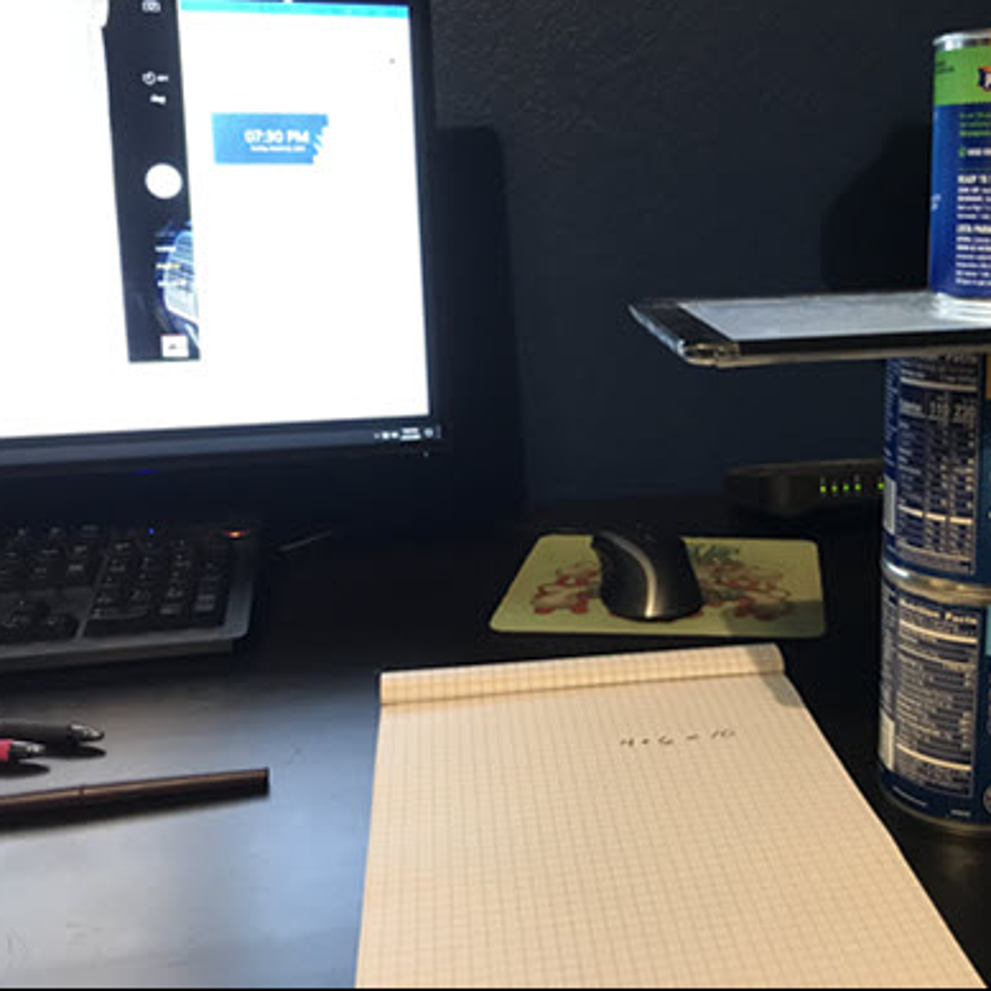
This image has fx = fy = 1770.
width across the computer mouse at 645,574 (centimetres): 7.3
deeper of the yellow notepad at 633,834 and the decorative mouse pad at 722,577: decorative mouse pad
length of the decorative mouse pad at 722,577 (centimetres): 18.6
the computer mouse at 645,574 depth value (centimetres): 99.6
